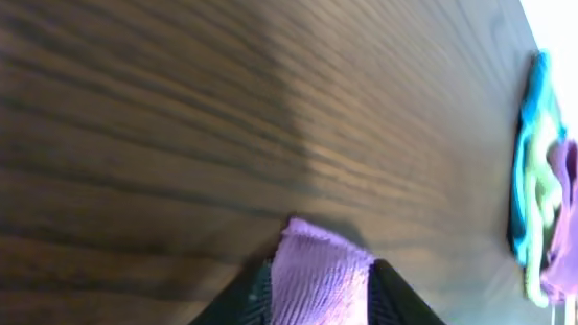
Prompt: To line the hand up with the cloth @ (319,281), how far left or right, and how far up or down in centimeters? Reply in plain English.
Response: For a straight-on approach to the cloth @ (319,281), shift the end effector 0.2 cm to the right and 2.8 cm down.

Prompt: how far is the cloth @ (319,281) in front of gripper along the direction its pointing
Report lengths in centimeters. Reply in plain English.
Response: The cloth @ (319,281) lies ahead of the gripper tips, along the gripper axis, by 2.4 cm.

